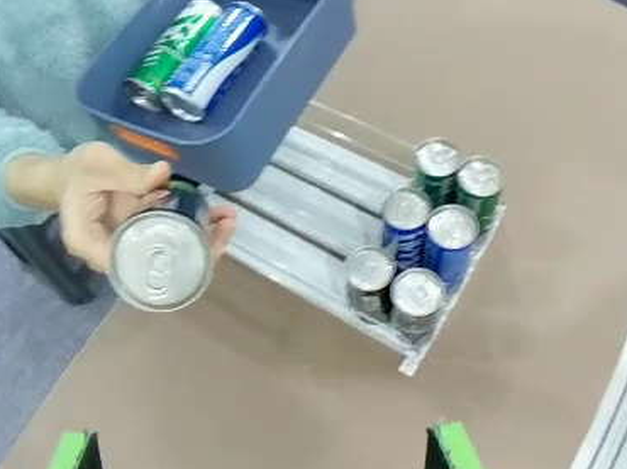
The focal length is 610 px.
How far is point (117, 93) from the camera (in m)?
0.613
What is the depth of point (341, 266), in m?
0.759
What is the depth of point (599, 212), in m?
0.732
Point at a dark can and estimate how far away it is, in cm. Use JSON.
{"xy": [370, 264], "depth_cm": 62.4}
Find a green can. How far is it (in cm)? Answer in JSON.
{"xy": [197, 19], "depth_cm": 61.4}
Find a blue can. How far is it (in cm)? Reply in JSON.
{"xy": [212, 66], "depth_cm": 58.5}
